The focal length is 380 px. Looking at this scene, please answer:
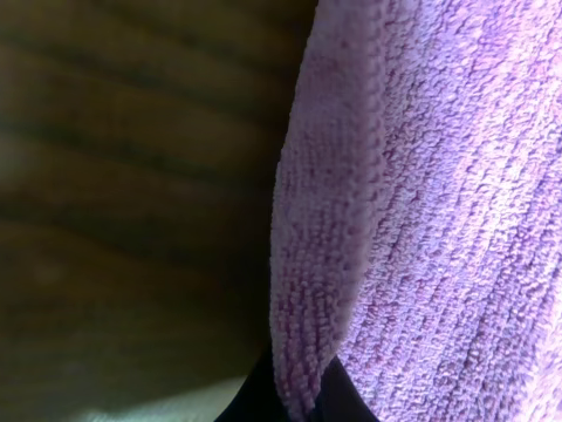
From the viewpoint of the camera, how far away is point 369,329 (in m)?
0.101

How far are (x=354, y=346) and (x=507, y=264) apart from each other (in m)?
0.058

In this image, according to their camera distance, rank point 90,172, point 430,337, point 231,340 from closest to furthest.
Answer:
point 90,172 → point 231,340 → point 430,337

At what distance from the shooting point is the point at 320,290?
0.082 m

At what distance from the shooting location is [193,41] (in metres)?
0.072

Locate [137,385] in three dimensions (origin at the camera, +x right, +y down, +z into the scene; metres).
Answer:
(-0.031, 0.038, 0.084)

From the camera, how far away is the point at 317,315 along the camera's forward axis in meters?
0.080

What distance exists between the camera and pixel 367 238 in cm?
9.1

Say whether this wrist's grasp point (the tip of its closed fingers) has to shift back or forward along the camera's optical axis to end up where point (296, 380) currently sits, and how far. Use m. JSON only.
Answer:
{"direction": "back", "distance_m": 0.028}

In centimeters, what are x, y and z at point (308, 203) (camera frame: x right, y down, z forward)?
(0.6, -0.2, 8.0)

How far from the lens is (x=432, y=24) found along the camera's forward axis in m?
0.087

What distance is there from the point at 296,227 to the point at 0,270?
5.5cm

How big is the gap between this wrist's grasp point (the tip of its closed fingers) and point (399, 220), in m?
0.042

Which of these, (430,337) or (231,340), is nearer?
(231,340)

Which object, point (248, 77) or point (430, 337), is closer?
point (248, 77)

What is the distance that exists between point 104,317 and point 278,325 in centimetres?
3.5

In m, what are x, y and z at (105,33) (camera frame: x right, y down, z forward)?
(-0.030, -0.031, 0.067)

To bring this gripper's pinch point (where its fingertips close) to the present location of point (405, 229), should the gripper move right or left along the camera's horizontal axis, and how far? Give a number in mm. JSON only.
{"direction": "right", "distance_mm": 30}

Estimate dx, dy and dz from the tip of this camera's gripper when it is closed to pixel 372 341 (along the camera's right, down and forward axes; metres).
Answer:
(0.023, 0.002, 0.008)

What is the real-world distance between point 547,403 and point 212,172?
16.1 centimetres

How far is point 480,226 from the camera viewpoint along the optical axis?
0.109 m

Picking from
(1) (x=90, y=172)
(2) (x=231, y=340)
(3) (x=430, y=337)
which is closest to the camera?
(1) (x=90, y=172)

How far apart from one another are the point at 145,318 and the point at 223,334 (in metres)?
0.018

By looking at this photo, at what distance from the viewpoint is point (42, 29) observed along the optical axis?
6.3 centimetres

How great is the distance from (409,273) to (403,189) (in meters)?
0.024

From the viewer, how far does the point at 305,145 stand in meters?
0.078
